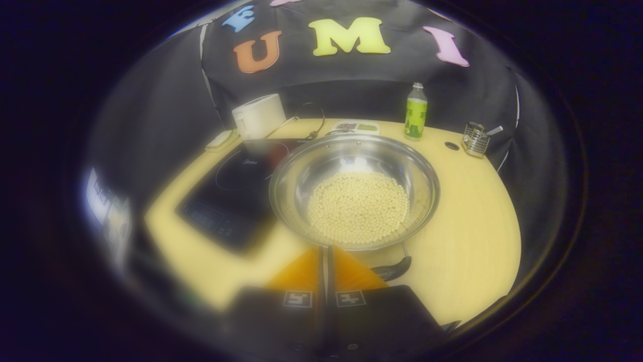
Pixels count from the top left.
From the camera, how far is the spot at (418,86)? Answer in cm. 31.4
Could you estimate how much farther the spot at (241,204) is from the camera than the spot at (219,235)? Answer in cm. 5.1
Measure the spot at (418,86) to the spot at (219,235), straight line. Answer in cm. 61.3
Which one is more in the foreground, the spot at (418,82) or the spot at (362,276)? spot at (362,276)
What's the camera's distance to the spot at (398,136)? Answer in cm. 48.1
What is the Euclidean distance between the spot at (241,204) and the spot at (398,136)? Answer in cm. 51.0
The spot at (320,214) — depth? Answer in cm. 28.0
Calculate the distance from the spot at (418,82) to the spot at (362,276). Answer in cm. 79.1
